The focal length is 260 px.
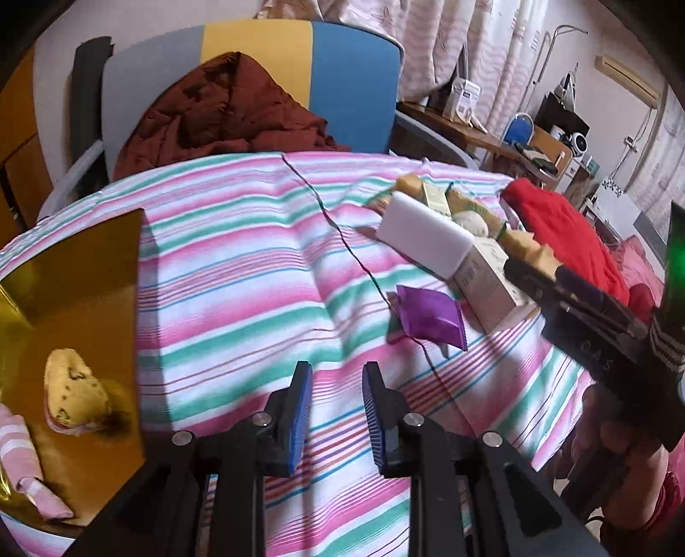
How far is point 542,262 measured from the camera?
0.739 ft

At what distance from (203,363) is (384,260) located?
19.8 cm

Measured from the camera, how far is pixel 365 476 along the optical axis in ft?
0.478

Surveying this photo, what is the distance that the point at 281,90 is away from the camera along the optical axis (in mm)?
608

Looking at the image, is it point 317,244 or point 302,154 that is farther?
point 302,154

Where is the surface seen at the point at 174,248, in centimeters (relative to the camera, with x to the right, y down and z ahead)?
(-17.3, -5.4, 23.9)

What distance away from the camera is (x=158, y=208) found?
0.906 feet

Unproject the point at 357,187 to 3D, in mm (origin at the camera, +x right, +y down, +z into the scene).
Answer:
(30, -159, 351)

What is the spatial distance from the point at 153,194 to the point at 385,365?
0.379 metres

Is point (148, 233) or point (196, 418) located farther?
point (148, 233)

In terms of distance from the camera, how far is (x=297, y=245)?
28.1 centimetres

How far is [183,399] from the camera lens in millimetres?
158

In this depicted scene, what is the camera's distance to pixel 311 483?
13.6cm

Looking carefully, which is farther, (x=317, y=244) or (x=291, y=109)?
(x=291, y=109)

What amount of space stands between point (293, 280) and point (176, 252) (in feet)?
0.434

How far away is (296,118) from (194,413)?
29.70 inches

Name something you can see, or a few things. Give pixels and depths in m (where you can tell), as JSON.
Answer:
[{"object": "striped counter", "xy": [239, 265], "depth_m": 0.239}, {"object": "gold container", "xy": [86, 275]}]

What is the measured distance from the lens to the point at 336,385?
0.600 feet
